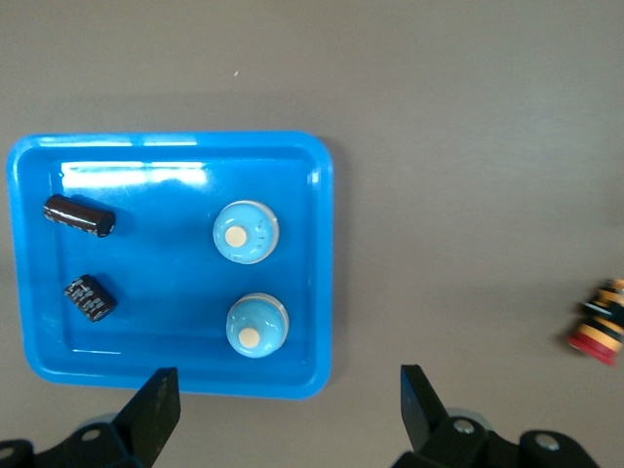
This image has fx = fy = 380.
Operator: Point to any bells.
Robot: (246, 233)
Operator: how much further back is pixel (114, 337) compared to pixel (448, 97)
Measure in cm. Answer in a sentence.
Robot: Depth difference is 6.9 cm.
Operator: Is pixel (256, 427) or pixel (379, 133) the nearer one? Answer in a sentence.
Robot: It looks like pixel (379, 133) is nearer.
